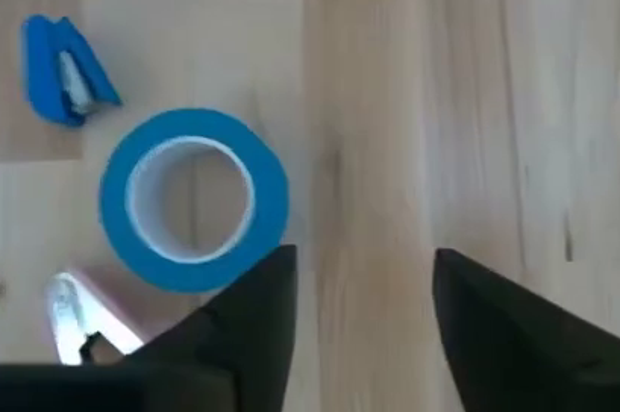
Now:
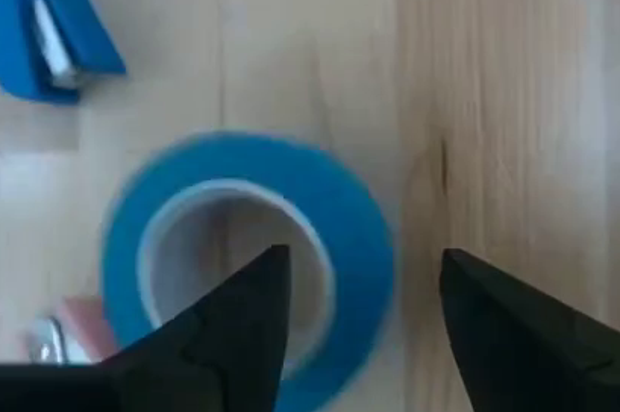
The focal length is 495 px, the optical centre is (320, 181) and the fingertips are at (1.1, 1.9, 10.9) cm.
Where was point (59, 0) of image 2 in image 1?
[82, 56]
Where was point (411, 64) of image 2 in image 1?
[317, 104]
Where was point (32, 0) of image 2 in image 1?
[59, 55]
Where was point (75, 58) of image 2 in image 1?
[94, 95]
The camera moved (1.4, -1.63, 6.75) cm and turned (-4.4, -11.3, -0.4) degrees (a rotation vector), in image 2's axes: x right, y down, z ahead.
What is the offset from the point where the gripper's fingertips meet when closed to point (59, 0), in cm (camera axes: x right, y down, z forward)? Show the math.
Match in image 1: (82, 56)
Lens distortion: small
With the camera's turn undone = (82, 56) rotated by (4.4, 11.3, 0.4) degrees = (190, 24)
Parallax in x = 190 - 59 = 131 px
Pixels from centre = 190 - 320 = -130 px
Depth = (focal length × move right - pixels from centre × move ahead) / parallax = (495 × 1.4 - (-130) × 6.75) / 131 = (693 - (-877.5)) / 131 = 1570.5 / 131 = 12.0 cm
Right of the camera = (x - centre x) × depth / focal length = (59 - 320) × 12.0 / 495 = -6.3 cm
Down from the camera = (y - centre y) × depth / focal length = (0 - 181) × 12.0 / 495 = -4.4 cm
From the fingertips = (right, down, depth) - fingertips = (-6.3, -4.4, 12.0) - (1.1, 1.9, 10.9) = (-7.4, -6.3, 1.1) cm
Is that point where the fingertips would close? no
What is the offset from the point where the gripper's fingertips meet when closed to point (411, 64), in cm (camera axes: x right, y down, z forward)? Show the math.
Match in image 1: (317, 104)
Lens distortion: small
With the camera's turn undone = (317, 104) rotated by (4.4, 11.3, 0.4) degrees = (417, 63)
Parallax in x = 417 - 411 = 6 px, too small to triangulate
Estimated depth ≈ 11.4 cm
Right of the camera = (x - centre x) × depth / focal length = (411 - 320) × 11.4 / 495 = 2.1 cm
Down from the camera = (y - centre y) × depth / focal length = (64 - 181) × 11.4 / 495 = -2.7 cm
From the fingertips = (right, down, depth) - fingertips = (2.1, -2.7, 11.4) - (1.1, 1.9, 10.9) = (1.0, -4.6, 0.5) cm
Is that point where the fingertips would close? no
